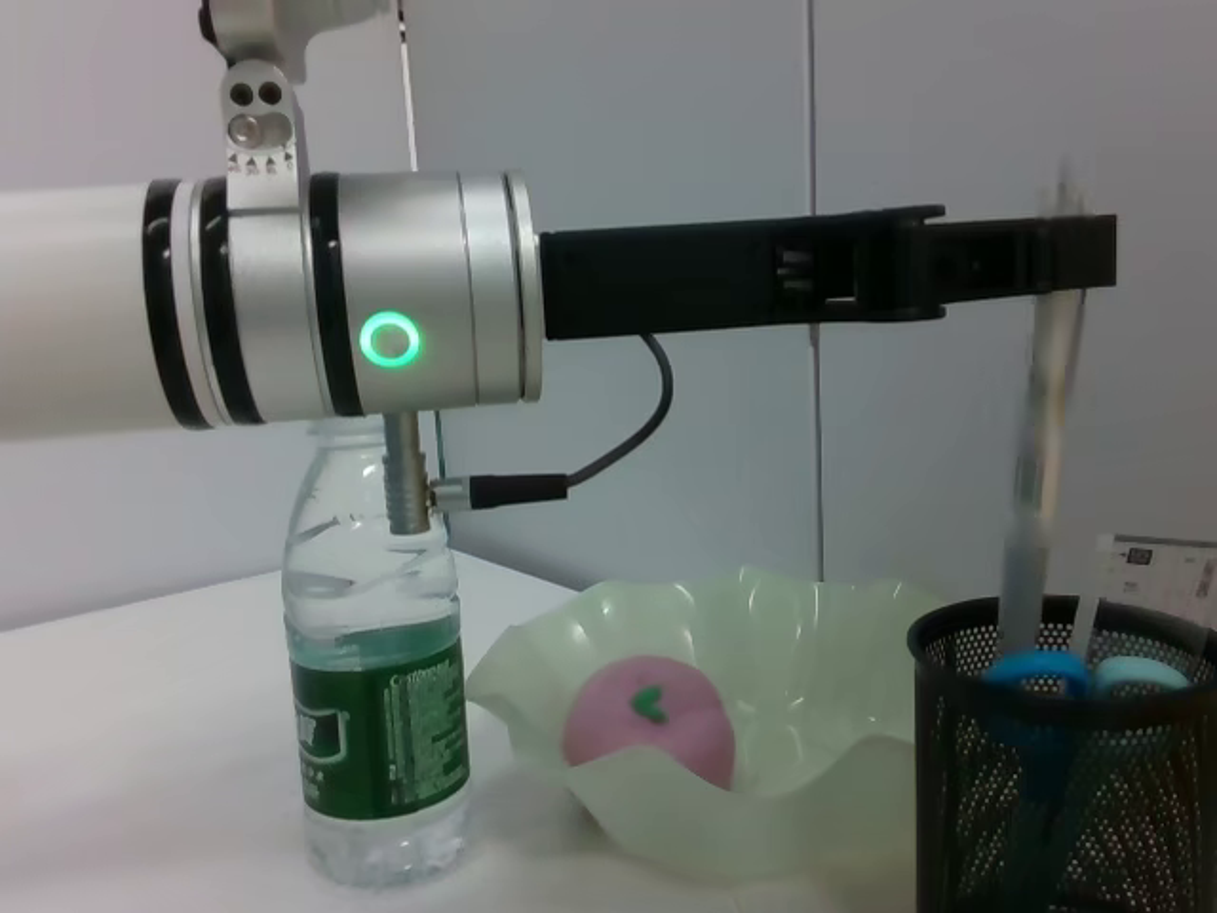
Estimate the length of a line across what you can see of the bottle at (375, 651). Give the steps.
Real size ≈ 5.5 cm
Edges: (292, 659), (459, 645)
Size in the image = √((459 - 292)² + (659 - 645)²) = 168 px
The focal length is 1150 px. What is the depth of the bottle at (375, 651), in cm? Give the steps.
Distance = focal length · real size / size in the image = 1150 · 5.5 / 168 = 37.6 cm
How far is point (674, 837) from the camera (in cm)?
37.9
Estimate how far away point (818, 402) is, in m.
0.547
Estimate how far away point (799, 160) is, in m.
0.534
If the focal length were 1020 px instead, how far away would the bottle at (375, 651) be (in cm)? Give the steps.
Distance = focal length · real size / size in the image = 1020 · 5.5 / 168 = 33.4 cm
